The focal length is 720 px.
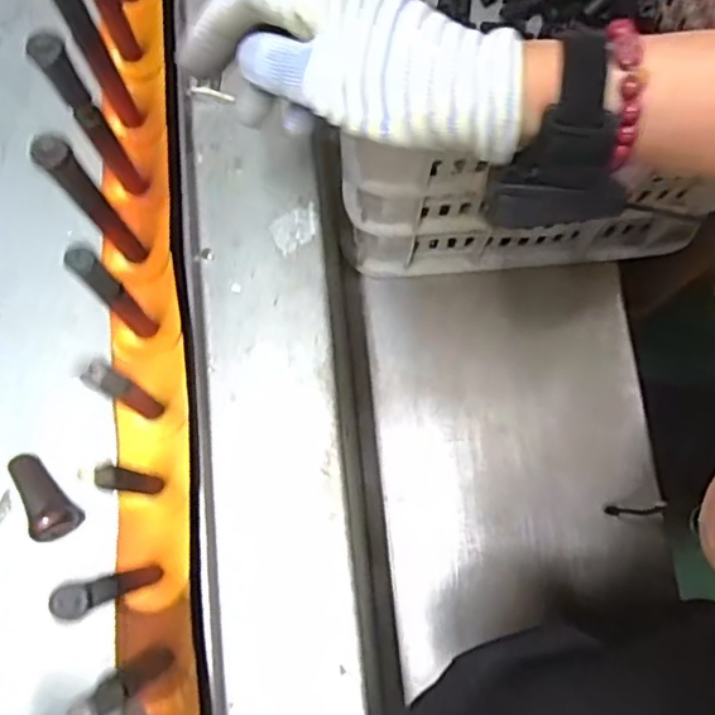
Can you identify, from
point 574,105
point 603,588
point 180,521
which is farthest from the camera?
point 603,588

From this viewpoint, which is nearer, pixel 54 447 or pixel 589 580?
pixel 54 447

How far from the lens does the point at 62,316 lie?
0.504m

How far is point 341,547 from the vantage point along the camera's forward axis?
46.8cm

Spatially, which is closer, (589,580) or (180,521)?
(180,521)

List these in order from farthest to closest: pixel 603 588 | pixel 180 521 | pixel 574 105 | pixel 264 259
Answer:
pixel 603 588, pixel 264 259, pixel 180 521, pixel 574 105

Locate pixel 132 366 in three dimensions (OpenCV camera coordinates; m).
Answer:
(-0.148, 0.006, 0.470)

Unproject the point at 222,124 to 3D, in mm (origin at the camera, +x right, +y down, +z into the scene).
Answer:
(-100, -172, 531)

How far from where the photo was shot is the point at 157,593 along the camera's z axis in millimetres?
438

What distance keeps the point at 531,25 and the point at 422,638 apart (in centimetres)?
62.4

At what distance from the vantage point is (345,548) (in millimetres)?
467

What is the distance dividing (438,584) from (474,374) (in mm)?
194

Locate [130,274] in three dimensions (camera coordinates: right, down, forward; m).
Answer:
(-0.154, -0.056, 0.487)

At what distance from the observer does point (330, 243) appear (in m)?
0.670

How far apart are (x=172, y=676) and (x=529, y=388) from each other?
0.399 metres

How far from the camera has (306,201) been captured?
522mm

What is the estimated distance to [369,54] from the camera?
0.327m

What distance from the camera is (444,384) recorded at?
0.664 m

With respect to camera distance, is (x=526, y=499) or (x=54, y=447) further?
(x=526, y=499)

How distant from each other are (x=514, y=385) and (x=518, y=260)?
0.389 ft

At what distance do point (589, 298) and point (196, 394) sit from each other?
403 mm

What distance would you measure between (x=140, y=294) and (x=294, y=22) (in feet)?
0.731

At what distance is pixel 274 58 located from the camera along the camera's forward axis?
34.5 cm
